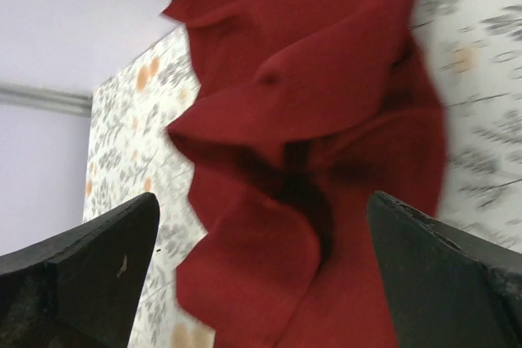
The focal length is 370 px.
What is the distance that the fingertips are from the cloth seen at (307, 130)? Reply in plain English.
Distance from the claw tips to the cloth seen at (307, 130) is estimated at 5.2 cm.
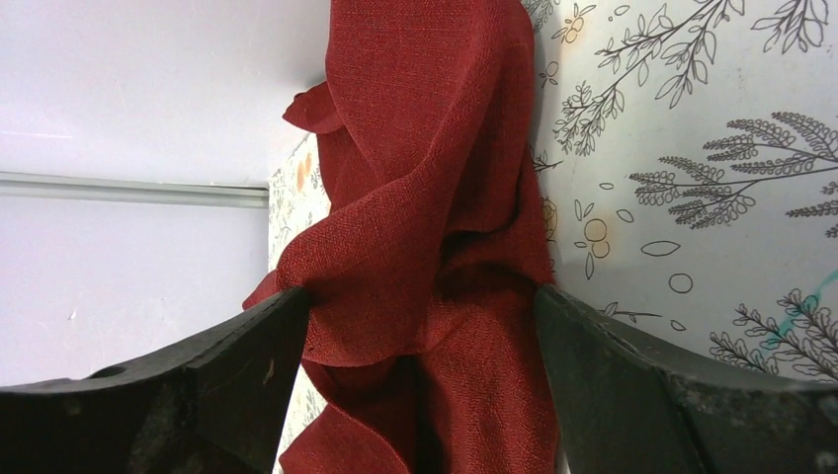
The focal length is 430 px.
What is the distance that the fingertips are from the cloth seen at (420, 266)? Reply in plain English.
Distance from the claw tips to the cloth seen at (420, 266) is estimated at 1.1 cm.
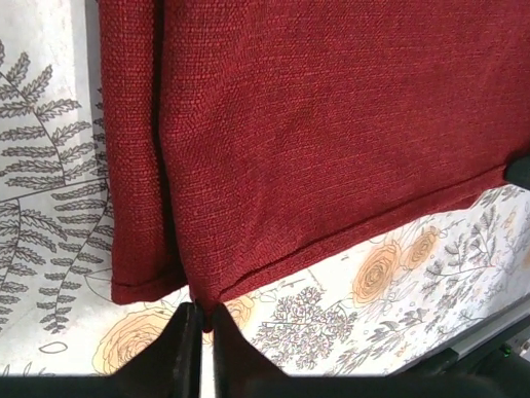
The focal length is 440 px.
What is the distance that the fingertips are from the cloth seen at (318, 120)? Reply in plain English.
Distance from the claw tips to the cloth seen at (318, 120) is estimated at 8.1 cm.
